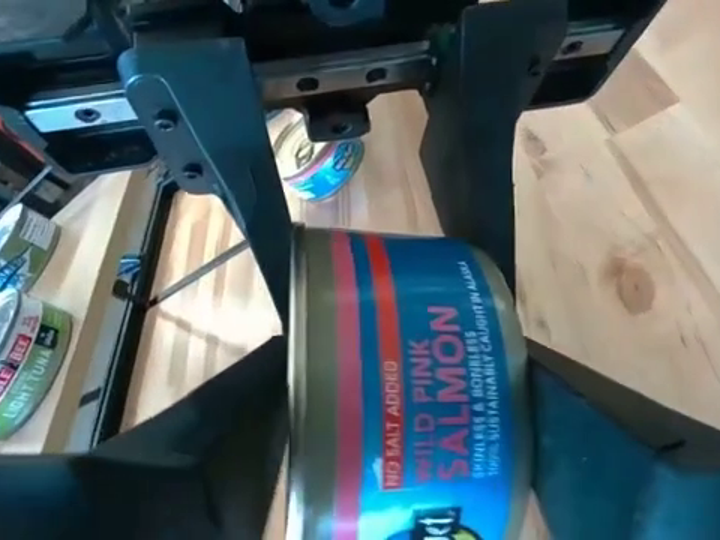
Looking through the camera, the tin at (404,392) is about 82 mm away.
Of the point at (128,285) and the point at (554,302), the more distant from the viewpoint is the point at (128,285).
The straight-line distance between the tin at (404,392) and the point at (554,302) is 211 mm.
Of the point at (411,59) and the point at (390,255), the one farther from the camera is the point at (411,59).
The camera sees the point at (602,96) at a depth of 315 mm.
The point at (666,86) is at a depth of 289 mm.
